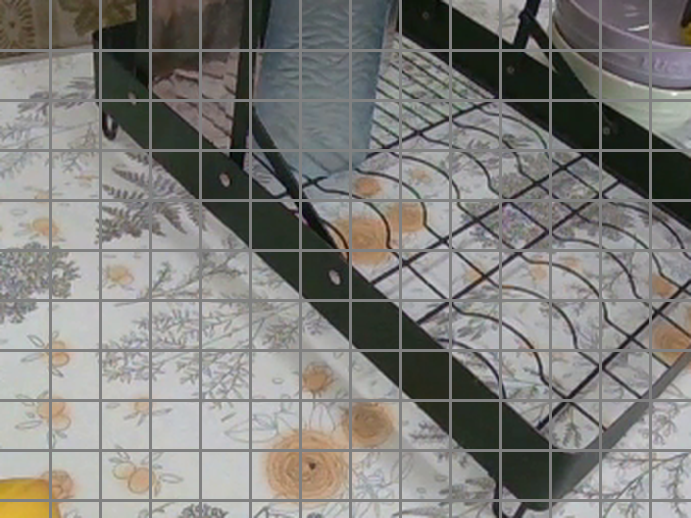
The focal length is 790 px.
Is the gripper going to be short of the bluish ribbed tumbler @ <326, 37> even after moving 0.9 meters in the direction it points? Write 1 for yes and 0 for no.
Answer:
0
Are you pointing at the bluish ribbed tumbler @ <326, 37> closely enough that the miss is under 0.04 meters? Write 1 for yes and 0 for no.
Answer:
0
